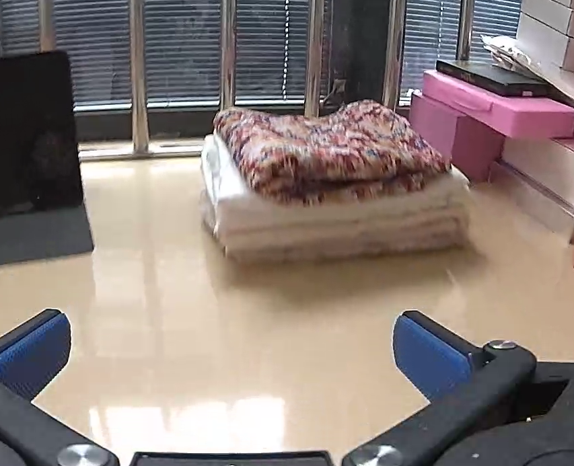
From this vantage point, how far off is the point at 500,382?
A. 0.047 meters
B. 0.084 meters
B.
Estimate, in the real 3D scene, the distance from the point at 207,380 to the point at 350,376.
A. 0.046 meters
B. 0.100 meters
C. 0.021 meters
B.
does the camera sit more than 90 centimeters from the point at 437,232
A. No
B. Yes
A.
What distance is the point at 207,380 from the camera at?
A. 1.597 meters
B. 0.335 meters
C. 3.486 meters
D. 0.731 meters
B.
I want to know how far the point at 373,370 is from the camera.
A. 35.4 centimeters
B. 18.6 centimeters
A.
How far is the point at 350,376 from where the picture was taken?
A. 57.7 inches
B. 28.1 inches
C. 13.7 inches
C.
